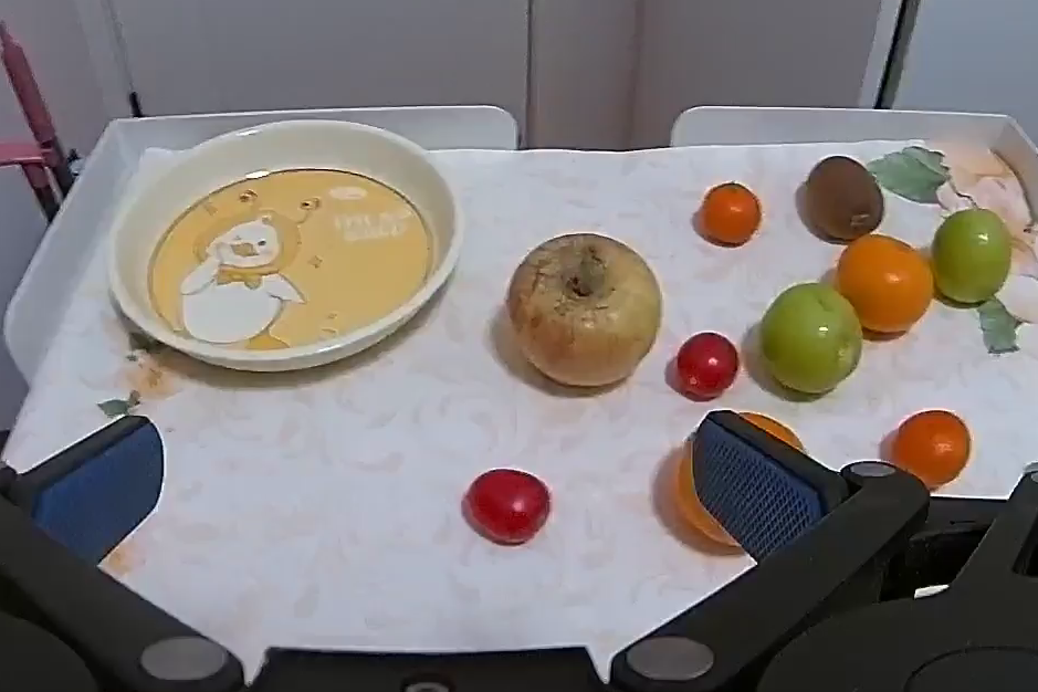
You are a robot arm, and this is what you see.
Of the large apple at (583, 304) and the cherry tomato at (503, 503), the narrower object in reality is the cherry tomato.
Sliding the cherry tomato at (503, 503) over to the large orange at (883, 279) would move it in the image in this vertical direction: up.
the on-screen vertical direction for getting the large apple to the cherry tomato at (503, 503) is down
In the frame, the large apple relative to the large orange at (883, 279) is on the left.
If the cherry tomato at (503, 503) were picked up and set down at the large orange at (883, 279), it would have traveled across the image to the right.
